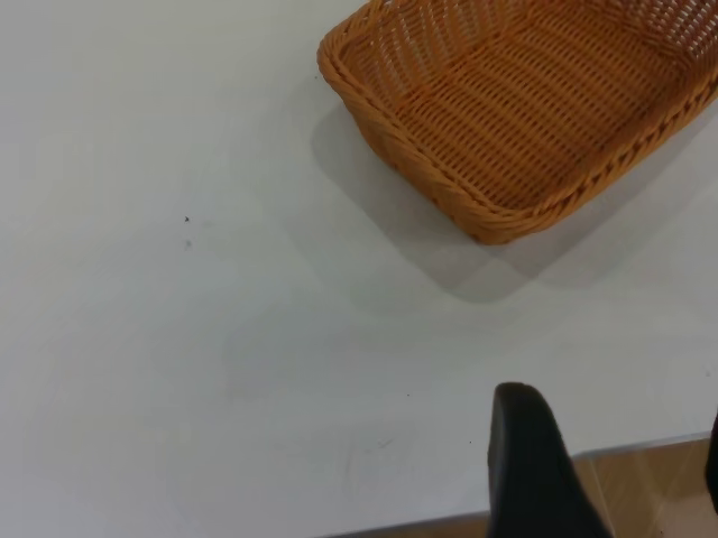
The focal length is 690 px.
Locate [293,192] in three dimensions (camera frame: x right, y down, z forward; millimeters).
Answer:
(-54, -63, 504)

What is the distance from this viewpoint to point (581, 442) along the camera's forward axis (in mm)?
419

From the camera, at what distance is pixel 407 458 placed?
41.6 centimetres

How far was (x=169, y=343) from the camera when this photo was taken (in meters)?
0.451

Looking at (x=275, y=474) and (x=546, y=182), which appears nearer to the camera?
(x=275, y=474)

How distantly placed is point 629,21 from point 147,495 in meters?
0.487

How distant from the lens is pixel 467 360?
44.4 cm

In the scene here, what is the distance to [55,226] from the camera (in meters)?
0.491

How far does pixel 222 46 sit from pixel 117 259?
0.206 metres

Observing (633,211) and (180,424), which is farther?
(633,211)

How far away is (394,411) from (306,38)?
1.061ft

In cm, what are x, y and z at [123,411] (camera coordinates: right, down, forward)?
(-15.1, 8.4, 43.1)

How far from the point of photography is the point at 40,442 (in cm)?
42.3

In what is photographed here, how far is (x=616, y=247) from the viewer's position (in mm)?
481

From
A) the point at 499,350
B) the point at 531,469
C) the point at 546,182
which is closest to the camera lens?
the point at 531,469

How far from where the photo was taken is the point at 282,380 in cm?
43.9

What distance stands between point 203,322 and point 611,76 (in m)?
0.358

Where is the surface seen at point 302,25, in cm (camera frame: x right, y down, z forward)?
(-5.4, -21.2, 57.9)

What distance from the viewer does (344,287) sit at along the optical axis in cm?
46.9

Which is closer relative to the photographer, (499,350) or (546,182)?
(499,350)

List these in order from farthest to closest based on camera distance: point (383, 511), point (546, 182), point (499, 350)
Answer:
point (546, 182) → point (499, 350) → point (383, 511)

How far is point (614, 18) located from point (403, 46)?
0.178 metres

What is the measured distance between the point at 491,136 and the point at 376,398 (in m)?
0.215
